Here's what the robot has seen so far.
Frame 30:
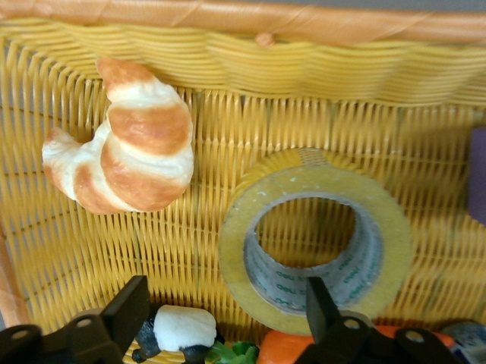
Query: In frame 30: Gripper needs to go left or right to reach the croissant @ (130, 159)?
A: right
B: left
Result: B
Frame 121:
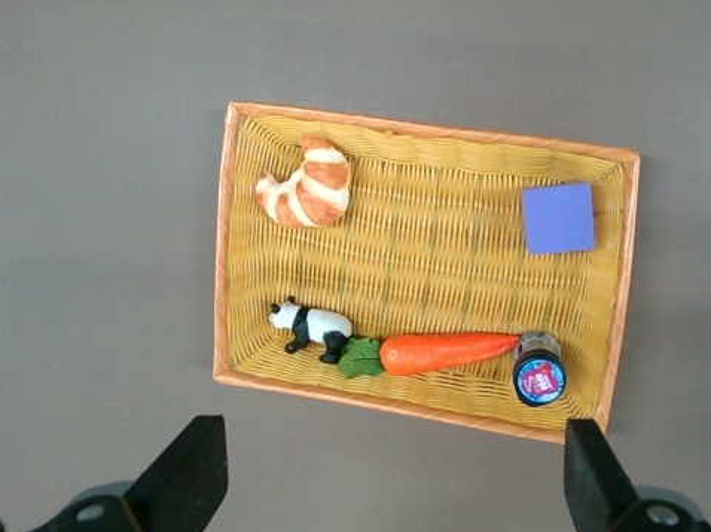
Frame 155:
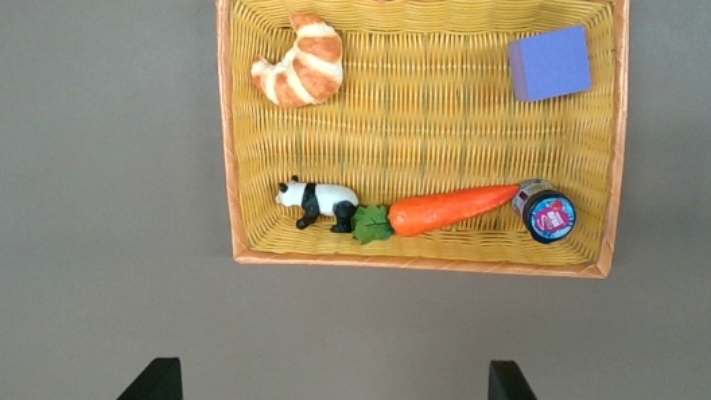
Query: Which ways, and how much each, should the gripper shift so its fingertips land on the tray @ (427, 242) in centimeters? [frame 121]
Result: right by 0.5 centimetres, up by 1.5 centimetres and forward by 44.4 centimetres
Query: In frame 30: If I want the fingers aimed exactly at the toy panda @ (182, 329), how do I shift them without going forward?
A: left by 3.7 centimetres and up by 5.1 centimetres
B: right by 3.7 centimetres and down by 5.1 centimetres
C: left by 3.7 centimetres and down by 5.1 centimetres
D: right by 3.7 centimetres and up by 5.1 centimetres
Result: C
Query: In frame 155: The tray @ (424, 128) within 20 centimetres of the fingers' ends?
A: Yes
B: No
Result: B
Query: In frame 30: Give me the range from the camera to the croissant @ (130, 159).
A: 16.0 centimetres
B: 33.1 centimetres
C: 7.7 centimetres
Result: A
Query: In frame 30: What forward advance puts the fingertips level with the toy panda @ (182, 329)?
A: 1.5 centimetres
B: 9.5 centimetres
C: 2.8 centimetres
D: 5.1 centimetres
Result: D
